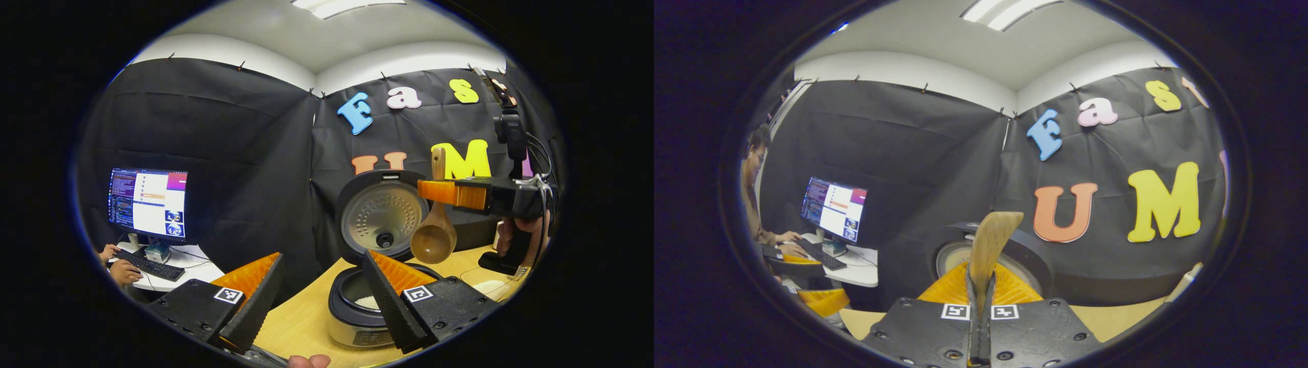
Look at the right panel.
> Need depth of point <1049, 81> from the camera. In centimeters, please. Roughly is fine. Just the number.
167
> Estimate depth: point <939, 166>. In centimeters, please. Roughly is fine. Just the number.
116
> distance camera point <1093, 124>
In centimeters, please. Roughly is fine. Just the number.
67
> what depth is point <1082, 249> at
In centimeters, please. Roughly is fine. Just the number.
58
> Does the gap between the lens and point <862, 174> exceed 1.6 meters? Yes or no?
no
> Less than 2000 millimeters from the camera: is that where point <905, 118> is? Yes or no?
yes
